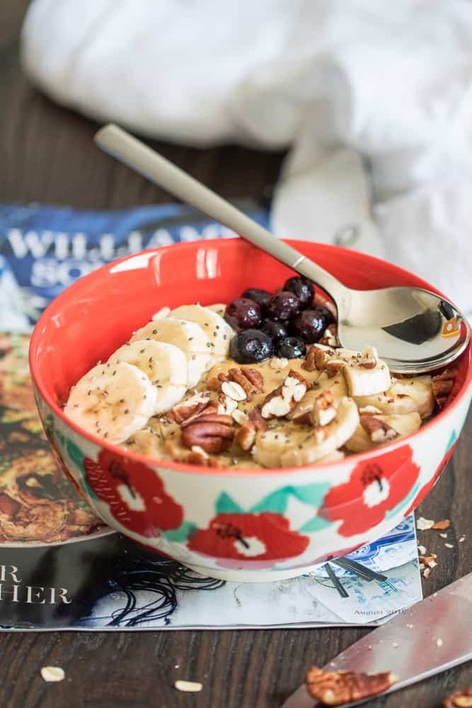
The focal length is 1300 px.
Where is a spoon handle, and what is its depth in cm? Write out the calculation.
Location: (207, 202)
Edges: (99, 132), (341, 289)
Size in the image = sqrt((341 - 99)**2 + (289 - 132)**2) = 288 px
True size ~ 10.3 cm
Distance from the camera = focal length * true size / size in the image = 1300 * 10.3 / 288 = 46.5 cm
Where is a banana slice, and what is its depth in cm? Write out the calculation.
Location: (304, 442)
Edges: (255, 459), (358, 420)
Size in the image = sqrt((358 - 255)**2 + (459 - 420)**2) = 110 px
True size ~ 3.1 cm
Distance from the camera = focal length * true size / size in the image = 1300 * 3.1 / 110 = 36.6 cm
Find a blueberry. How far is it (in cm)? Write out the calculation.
Location: (250, 346)
Edges: (229, 349), (273, 344)
Size in the image = sqrt((273 - 229)**2 + (349 - 344)**2) = 44 px
True size ~ 1.4 cm
Distance from the camera = focal length * true size / size in the image = 1300 * 1.4 / 44 = 41.4 cm
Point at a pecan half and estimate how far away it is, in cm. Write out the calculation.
Location: (208, 432)
Edges: (181, 433), (233, 432)
Size in the image = sqrt((233 - 181)**2 + (433 - 432)**2) = 52 px
True size ~ 1.5 cm
Distance from the camera = focal length * true size / size in the image = 1300 * 1.5 / 52 = 37.5 cm
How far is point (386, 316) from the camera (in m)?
0.430
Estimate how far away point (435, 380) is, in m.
0.403
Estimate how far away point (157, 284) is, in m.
0.454
